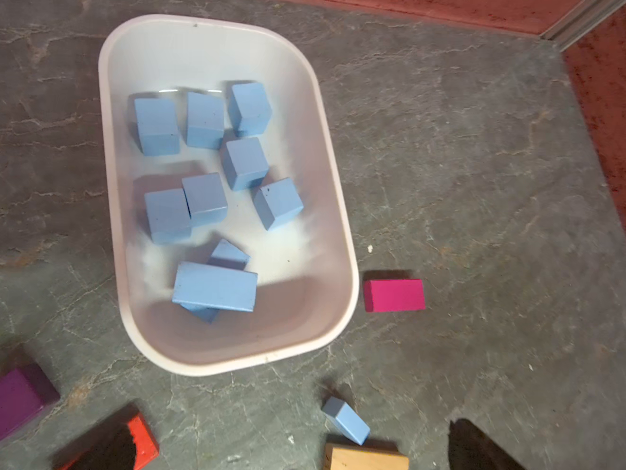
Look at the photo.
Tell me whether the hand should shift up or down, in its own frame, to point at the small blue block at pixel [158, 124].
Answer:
up
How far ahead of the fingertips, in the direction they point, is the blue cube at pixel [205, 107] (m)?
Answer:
0.230 m
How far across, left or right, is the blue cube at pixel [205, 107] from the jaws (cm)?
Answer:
7.2 cm left
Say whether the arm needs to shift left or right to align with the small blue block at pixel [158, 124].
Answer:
left
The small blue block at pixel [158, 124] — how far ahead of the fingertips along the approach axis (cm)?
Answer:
20.8 cm
